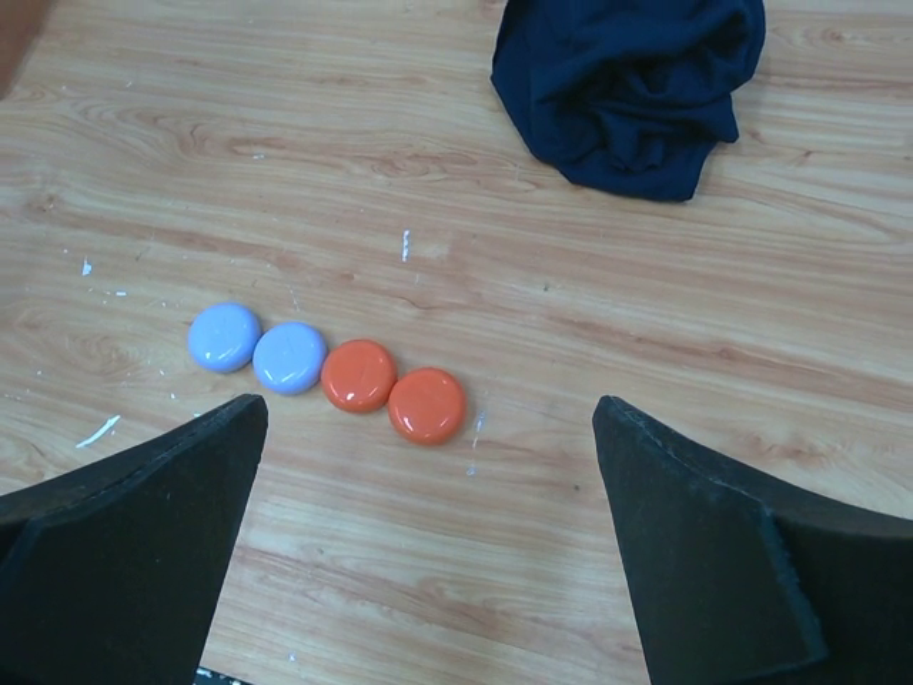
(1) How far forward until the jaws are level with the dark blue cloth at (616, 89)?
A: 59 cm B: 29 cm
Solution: B
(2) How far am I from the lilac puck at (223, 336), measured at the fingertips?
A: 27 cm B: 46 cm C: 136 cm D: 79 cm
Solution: A
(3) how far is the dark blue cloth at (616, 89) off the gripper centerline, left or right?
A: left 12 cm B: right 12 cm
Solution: B
